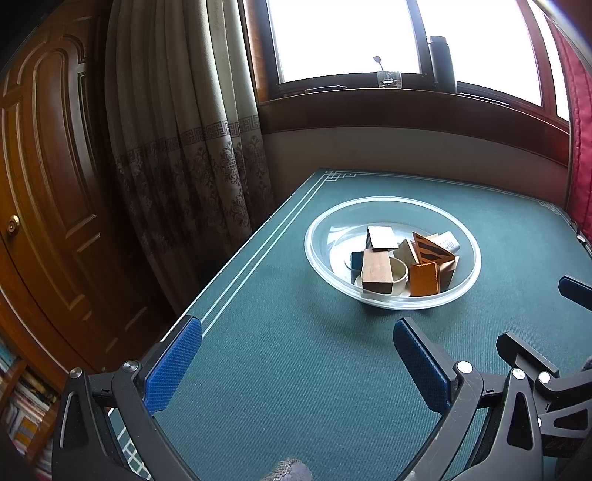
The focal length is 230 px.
Q1. How far away from the viewer does the surface at (266, 76) sit in millimetres? Number only.
A1. 614

Q2. Say whether the green table cover at (281, 388) is located less than 310 mm from the camera that shot this. Return a boolean. Not visible? Then just say not visible.
A2. True

Q3. How far away does the surface at (290, 189) sit from the point where this was shot in millimetres? Number only.
A3. 753

Q4. Point to the patterned curtain. Not visible? Then just say not visible.
A4. (184, 147)

